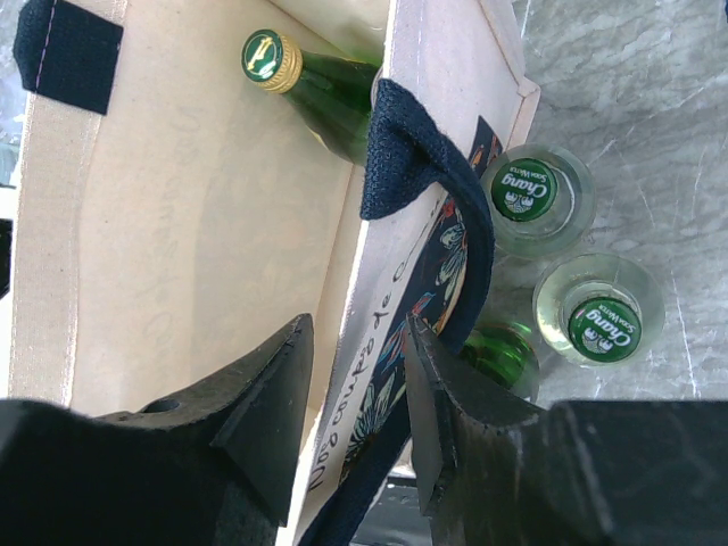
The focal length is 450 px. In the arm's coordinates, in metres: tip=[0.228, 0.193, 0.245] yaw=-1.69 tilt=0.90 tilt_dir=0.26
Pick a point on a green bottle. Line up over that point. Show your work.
Green bottle: at (327, 88)
Spot straight below the gripper: (361, 324)
Error right in the picture ≈ -0.065 m
Error up in the picture ≈ 0.115 m
Picture right, in the arm's axes = (cos(yaw), sin(yaw)) = (cos(-1.69), sin(-1.69)) = (-0.119, -0.993)
Picture up, in the arm's axes = (-sin(yaw), cos(yaw)) = (0.993, -0.119)
Move = error right × picture right + error up × picture up = -0.065 × (-0.119, -0.993) + 0.115 × (0.993, -0.119) = (0.122, 0.051) m
Target = tip + move = (0.228, 0.193) + (0.122, 0.051) = (0.350, 0.244) m
Length of the move = √(0.122² + 0.051²) = 0.132 m
Lined up already (within 0.02 m)? 0.132 ≥ 0.02, so no
